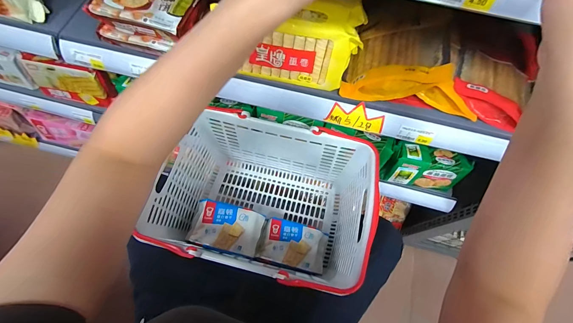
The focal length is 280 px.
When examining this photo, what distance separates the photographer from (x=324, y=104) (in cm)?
49.9

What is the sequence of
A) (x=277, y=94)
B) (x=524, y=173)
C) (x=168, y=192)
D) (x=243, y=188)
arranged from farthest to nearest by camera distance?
(x=243, y=188) > (x=168, y=192) > (x=277, y=94) > (x=524, y=173)

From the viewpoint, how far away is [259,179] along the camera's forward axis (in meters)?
0.792

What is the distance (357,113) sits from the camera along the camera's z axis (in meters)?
0.492

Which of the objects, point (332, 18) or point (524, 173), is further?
point (332, 18)

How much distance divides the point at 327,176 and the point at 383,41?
366 mm

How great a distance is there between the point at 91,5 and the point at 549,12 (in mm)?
566

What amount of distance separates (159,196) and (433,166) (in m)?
0.611

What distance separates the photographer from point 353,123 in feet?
1.649

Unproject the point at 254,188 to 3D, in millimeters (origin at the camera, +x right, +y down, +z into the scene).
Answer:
(-91, 76, 783)

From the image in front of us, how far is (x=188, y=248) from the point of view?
0.486 meters

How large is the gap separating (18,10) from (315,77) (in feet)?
1.845

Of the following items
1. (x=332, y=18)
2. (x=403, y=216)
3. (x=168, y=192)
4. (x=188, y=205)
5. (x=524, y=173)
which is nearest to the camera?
(x=524, y=173)

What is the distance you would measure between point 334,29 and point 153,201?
460 mm

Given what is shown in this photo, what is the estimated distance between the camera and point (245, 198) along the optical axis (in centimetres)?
77.0

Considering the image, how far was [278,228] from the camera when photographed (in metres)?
0.682

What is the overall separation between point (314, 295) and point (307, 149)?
0.313 metres

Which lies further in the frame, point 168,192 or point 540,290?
point 168,192

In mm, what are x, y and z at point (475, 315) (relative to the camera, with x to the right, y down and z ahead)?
(170, 138, 250)

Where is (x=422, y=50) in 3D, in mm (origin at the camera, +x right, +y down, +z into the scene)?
(220, -179, 451)

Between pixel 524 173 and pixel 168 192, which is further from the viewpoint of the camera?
pixel 168 192

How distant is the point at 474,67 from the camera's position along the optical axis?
0.488 meters

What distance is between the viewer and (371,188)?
0.545 metres
